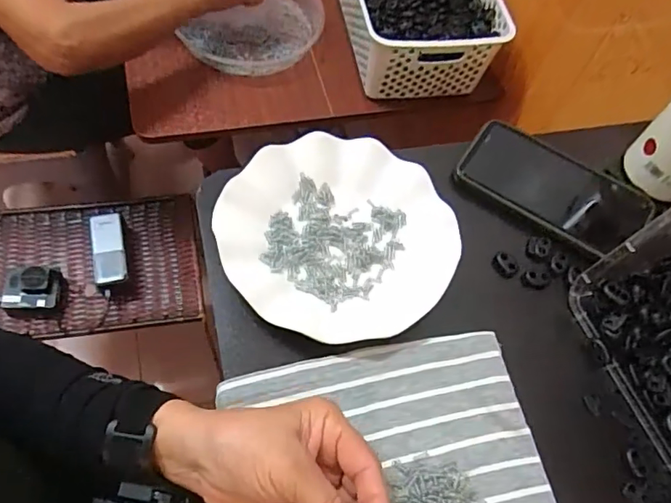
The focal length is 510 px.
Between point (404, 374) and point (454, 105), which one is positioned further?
point (454, 105)

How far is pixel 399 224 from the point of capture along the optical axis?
1.432ft

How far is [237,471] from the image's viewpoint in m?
0.267

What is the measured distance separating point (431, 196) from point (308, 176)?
0.345ft

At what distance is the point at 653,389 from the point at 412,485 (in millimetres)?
194

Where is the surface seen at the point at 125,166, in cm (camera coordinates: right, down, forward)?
(-55.6, -21.9, 135.3)

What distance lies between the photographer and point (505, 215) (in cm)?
46.7

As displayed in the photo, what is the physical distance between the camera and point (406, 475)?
0.339 m

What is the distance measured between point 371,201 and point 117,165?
1.084m

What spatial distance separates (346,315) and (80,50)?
0.497 meters

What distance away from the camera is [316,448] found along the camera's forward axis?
0.294 m

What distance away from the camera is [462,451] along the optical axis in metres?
0.355

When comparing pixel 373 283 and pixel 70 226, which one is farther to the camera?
pixel 70 226

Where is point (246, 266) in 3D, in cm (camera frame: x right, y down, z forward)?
(-6.9, 1.3, 39.4)

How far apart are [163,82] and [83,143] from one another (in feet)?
0.984

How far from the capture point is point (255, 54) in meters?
0.821

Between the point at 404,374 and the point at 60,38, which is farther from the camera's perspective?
the point at 60,38

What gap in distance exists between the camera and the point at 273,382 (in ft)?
1.171

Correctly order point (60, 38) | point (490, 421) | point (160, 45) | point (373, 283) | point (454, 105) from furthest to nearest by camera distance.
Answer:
1. point (454, 105)
2. point (160, 45)
3. point (60, 38)
4. point (373, 283)
5. point (490, 421)

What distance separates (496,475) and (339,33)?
0.696 meters

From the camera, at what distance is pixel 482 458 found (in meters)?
0.354

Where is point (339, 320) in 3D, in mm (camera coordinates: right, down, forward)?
(2, 52, 380)

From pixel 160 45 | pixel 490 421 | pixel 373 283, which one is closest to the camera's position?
pixel 490 421
